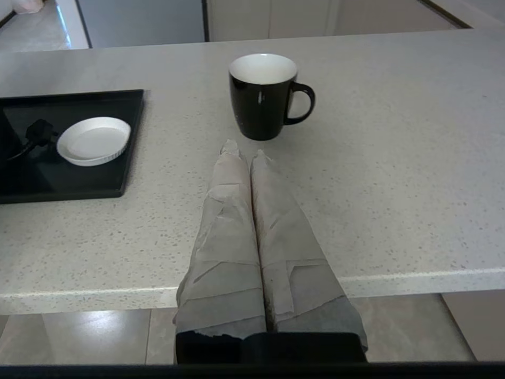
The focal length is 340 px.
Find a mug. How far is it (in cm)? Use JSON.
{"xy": [263, 86], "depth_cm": 41.5}
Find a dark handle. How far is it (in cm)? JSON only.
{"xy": [296, 87], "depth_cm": 44.2}
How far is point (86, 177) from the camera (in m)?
0.438
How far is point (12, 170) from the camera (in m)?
0.453
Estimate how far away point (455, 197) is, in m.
0.401
